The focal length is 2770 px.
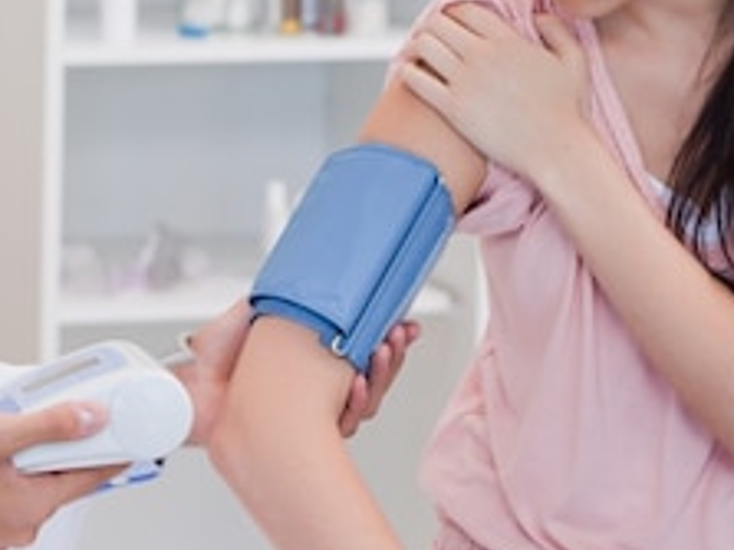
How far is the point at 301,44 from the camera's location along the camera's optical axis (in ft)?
10.2

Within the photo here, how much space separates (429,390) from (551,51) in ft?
4.33

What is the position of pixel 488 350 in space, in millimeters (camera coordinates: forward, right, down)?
(2186, 95, 59)

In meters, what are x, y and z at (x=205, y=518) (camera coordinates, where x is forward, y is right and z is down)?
(3.59, -0.21, 0.32)

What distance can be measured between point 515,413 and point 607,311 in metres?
0.12

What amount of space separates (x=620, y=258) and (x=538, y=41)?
0.64 ft

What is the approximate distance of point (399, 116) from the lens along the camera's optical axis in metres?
2.04

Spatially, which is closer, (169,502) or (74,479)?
(74,479)

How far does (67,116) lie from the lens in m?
3.43

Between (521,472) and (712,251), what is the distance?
22 centimetres

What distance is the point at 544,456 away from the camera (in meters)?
2.08

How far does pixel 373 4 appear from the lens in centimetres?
319

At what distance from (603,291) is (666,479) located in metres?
0.16

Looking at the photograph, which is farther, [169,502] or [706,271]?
[169,502]

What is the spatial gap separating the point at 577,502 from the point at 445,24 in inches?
14.4

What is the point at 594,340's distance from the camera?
2056 millimetres

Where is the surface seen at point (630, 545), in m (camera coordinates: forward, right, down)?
(2.06, 0.19, 0.20)

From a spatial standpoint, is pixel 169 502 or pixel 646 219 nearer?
pixel 646 219

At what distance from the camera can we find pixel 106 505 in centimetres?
356

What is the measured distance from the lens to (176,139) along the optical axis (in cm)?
346

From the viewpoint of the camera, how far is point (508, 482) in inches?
83.0
